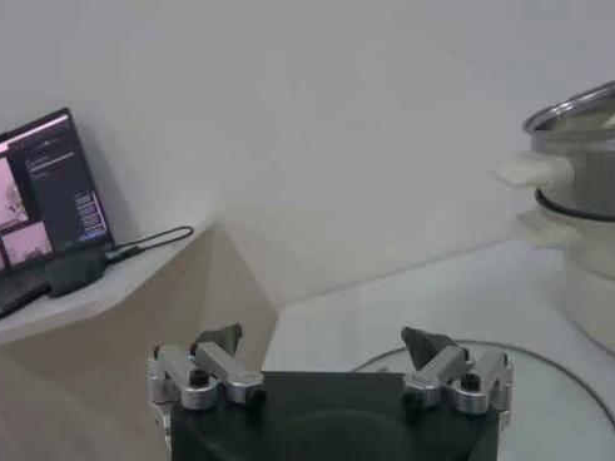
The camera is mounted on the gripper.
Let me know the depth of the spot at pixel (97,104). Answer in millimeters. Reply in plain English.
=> Along the camera's viewing axis, the spot at pixel (97,104) is 708 millimeters out.
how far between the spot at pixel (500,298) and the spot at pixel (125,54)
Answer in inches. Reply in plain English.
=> Taking depth into account, the spot at pixel (500,298) and the spot at pixel (125,54) are 27.0 inches apart.
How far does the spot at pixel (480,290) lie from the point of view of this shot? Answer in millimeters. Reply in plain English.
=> From the viewpoint of this photo, the spot at pixel (480,290) is 570 millimeters away.
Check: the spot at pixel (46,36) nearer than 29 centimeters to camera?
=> No
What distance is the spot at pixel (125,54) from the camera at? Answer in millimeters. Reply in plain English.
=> Looking through the camera, the spot at pixel (125,54) is about 679 millimeters away.
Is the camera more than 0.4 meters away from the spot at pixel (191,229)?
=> Yes
